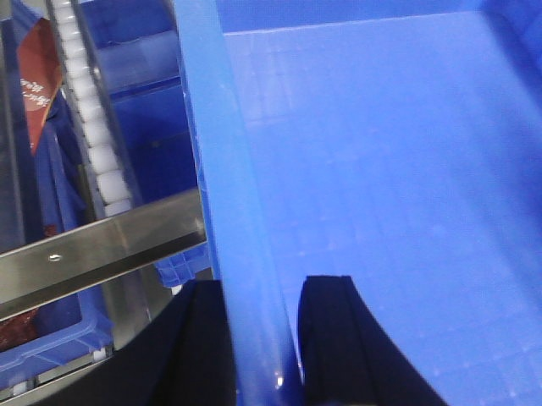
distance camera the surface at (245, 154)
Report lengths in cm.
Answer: 12.5 cm.
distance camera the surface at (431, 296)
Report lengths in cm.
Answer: 26.2 cm.
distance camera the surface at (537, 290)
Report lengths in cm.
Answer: 30.6 cm.
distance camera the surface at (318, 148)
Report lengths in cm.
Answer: 30.7 cm.
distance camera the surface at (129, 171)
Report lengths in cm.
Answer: 42.3 cm.
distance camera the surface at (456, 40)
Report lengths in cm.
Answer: 36.8 cm.
